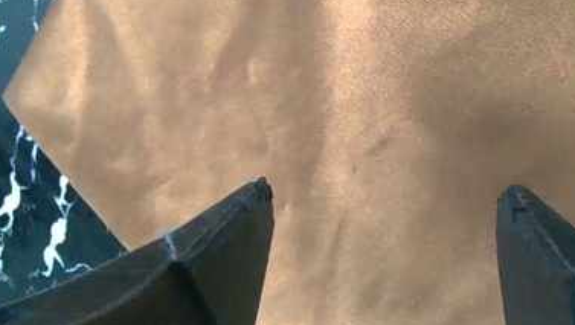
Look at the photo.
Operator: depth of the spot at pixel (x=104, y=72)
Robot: 272 millimetres
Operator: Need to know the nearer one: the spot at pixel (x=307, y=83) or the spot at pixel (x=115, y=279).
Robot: the spot at pixel (x=115, y=279)
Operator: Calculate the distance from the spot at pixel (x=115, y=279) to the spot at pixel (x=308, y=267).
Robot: 142 millimetres
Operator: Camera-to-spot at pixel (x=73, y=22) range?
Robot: 275 millimetres
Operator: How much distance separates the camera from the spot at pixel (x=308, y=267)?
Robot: 234 millimetres
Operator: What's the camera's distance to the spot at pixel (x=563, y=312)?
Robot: 78 millimetres
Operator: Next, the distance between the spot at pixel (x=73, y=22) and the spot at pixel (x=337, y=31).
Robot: 121 millimetres
